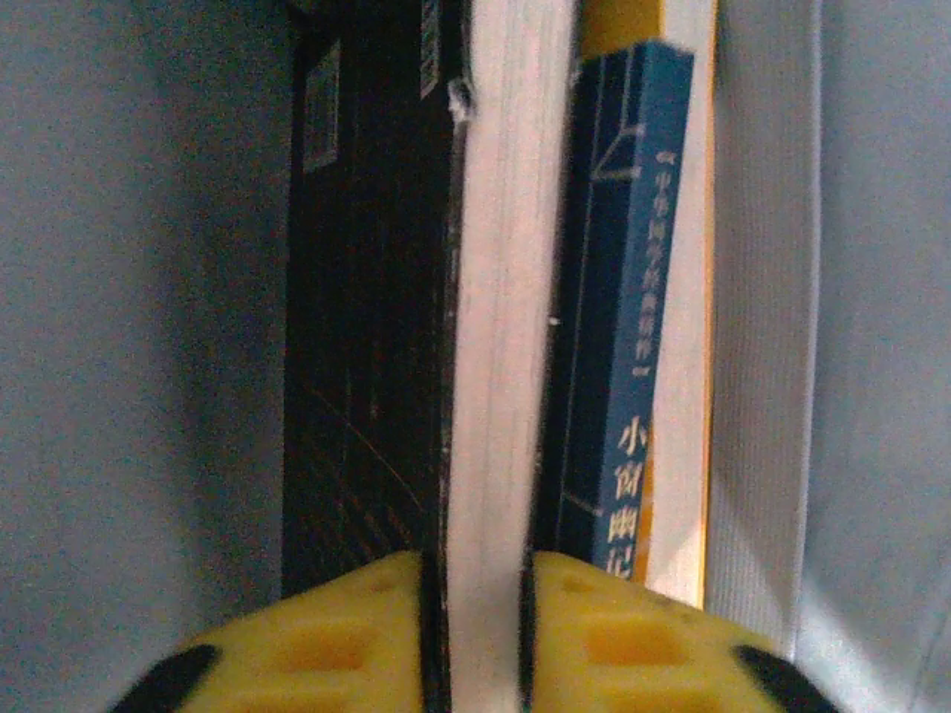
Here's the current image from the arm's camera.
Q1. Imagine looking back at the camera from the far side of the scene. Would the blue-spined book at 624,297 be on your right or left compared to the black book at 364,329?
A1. left

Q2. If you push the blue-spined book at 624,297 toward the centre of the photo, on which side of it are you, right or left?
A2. right

